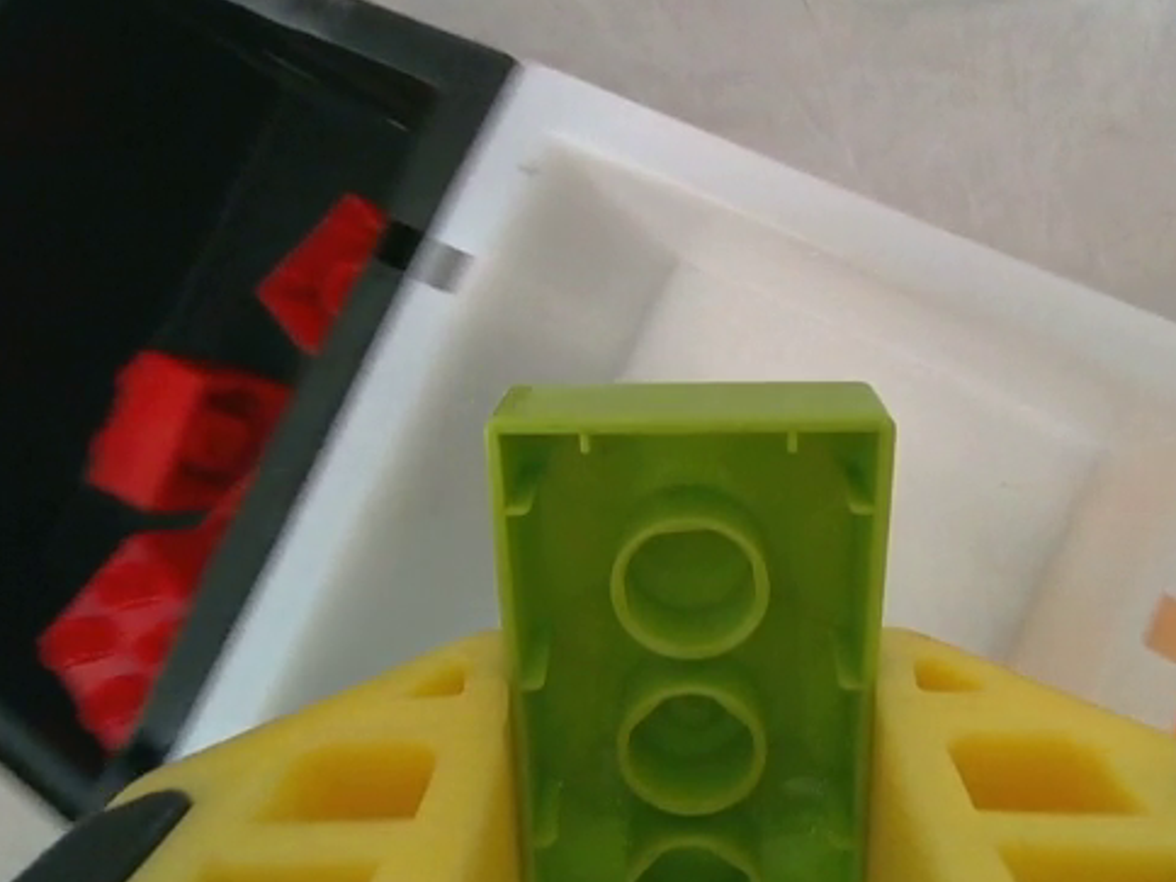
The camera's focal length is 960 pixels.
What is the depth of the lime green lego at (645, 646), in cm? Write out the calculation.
Physical span ≈ 3.0 cm
Opposite edges: (509, 646), (875, 646)
Span in pixels = 875 - 509 = 366 px
Distance = focal length × physical span / span in pixels = 960 × 3.0 / 366 = 7.9 cm
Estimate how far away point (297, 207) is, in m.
0.245
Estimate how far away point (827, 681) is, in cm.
8.2
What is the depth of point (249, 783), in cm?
6.4
